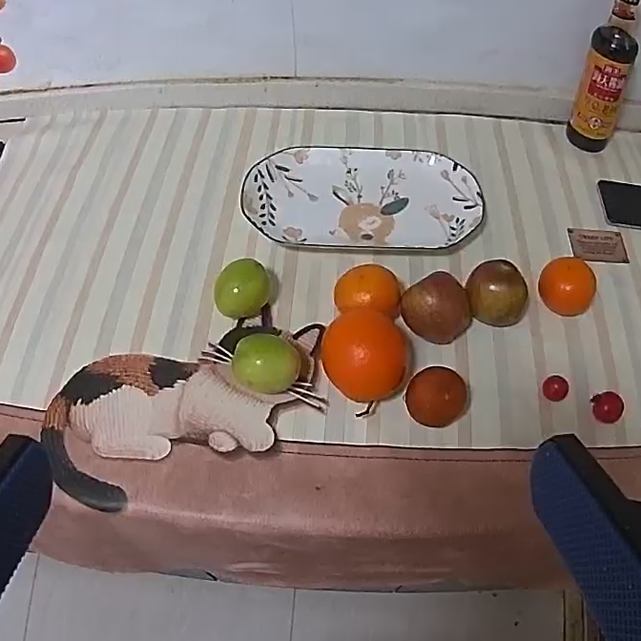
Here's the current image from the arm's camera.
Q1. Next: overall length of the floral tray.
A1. 28.3 cm

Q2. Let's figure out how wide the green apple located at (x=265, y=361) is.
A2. 6.3 cm

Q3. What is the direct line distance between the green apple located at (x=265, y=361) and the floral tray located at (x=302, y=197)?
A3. 23.9 cm

